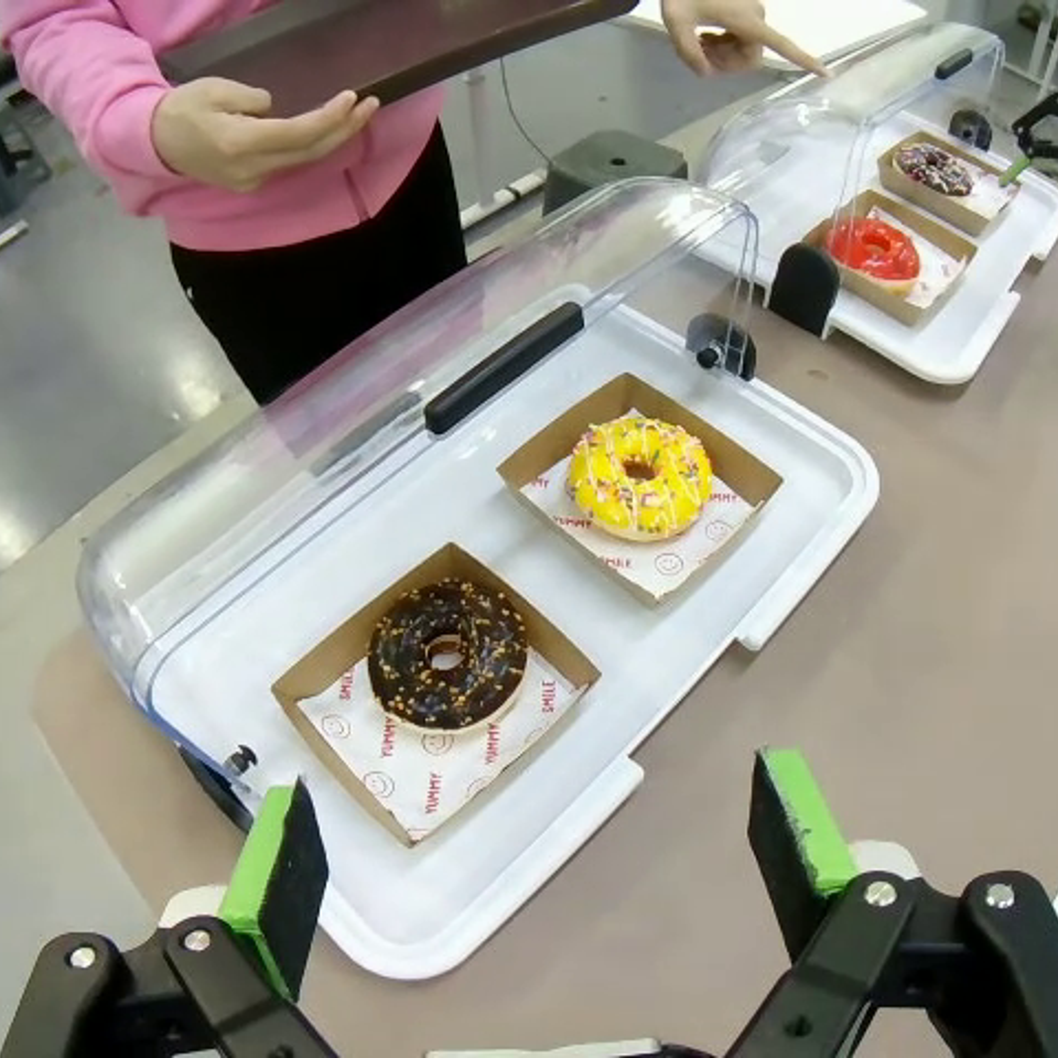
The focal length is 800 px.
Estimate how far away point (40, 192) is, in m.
2.589
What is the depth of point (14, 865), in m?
1.242
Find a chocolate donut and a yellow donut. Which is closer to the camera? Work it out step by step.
Chocolate donut: at (448, 618), depth ≈ 46.4 cm
Yellow donut: at (638, 474), depth ≈ 52.2 cm
Comparison: 46.4 < 52.2
Closer: chocolate donut
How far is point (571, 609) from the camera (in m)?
0.487
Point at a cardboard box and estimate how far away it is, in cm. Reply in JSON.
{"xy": [624, 395], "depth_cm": 56.2}
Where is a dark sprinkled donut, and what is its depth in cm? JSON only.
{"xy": [933, 166], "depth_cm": 71.5}
